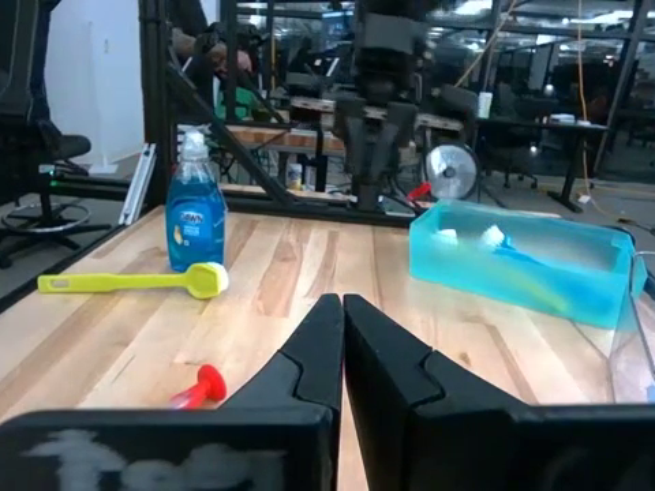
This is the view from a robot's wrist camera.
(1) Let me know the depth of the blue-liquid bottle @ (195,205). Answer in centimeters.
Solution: 49.9 cm or so.
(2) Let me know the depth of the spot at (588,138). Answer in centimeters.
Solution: 436.8 cm or so.
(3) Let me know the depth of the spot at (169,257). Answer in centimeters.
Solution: 53.6 cm or so.
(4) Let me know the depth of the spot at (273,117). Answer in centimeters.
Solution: 204.4 cm or so.
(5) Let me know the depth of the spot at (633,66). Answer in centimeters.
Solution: 417.7 cm or so.
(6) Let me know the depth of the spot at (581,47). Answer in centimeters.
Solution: 407.0 cm or so.
